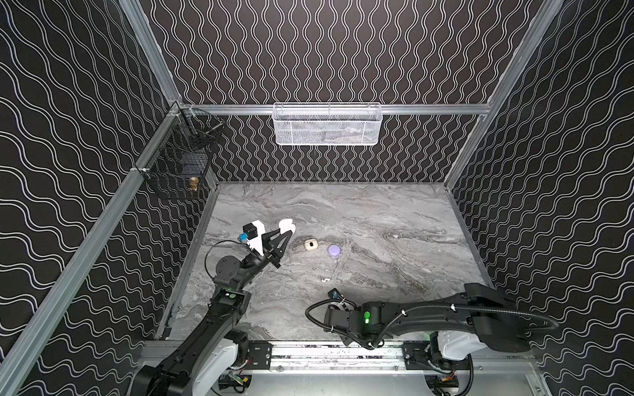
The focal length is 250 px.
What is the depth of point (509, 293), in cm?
87.0
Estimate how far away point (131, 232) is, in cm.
72.7
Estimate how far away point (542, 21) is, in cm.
72.0
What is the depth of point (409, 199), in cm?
117.4
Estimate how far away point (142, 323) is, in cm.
77.1
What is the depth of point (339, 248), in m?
0.987
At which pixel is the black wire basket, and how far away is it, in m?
(176, 164), 0.955 m
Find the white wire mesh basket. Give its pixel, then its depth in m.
(304, 124), 1.038 m
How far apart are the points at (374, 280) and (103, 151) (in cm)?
90.2
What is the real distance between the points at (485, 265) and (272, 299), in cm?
85.6
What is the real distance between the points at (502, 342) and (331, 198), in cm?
84.3
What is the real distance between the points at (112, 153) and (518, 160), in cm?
122.1
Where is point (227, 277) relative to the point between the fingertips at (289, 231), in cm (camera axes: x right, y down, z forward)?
-12.5, 9.4, -15.2
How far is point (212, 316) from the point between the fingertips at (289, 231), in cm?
28.8
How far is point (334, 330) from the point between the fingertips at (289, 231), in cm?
28.9
